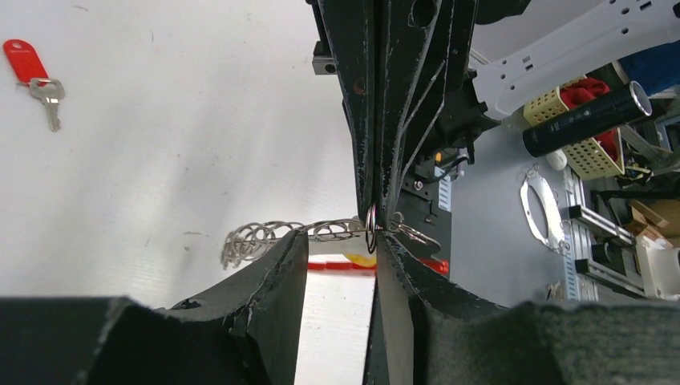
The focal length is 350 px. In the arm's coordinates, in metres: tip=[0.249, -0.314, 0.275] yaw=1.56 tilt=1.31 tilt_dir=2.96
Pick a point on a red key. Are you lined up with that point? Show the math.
Red key: at (20, 51)
Spot straight below the gripper: (213, 294)
Gap right in the picture ≈ -0.203 m
Gap up in the picture ≈ 0.205 m
Picture right, in the arm's axes = (cos(yaw), sin(yaw)) = (cos(1.56), sin(1.56)) = (0.011, 1.000)
Picture up, in the arm's axes = (-sin(yaw), cos(yaw)) = (-1.000, 0.011)
Move = gap right × picture right + gap up × picture up = -0.203 × (0.011, 1.000) + 0.205 × (-1.000, 0.011) = (-0.207, -0.201) m
Target = tip + move = (0.249, -0.314) + (-0.207, -0.201) = (0.042, -0.515) m
Distance to move = √((-0.207)² + (-0.201)²) = 0.289 m
Lined up (within 0.02 m)? 0.289 ≥ 0.02, so no
